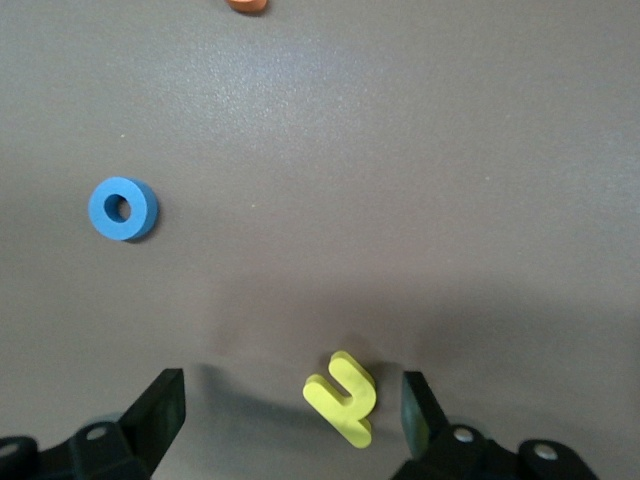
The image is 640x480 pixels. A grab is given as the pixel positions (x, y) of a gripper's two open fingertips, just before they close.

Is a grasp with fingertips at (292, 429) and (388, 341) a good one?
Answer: Yes

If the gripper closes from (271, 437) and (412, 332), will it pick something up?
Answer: Yes

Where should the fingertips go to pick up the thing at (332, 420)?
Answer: [[310, 433], [391, 357]]

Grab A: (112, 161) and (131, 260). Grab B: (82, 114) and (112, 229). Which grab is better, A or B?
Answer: A

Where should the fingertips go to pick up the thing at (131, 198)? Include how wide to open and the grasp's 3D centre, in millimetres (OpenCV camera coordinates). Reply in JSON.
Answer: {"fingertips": [[125, 152], [130, 266]], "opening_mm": 47, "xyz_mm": [-80, -13, 158]}

